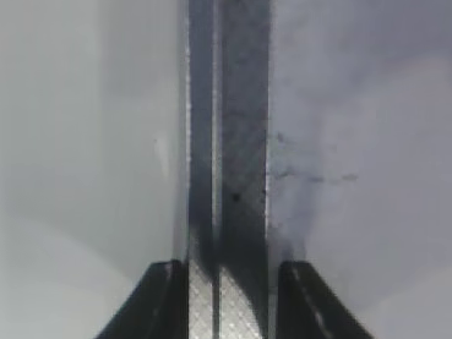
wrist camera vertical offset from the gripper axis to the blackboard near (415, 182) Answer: I'd say 0.9 inches up.
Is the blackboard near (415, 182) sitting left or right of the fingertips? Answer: Looks like right.
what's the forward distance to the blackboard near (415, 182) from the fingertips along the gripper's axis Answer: 0.5 inches or so.
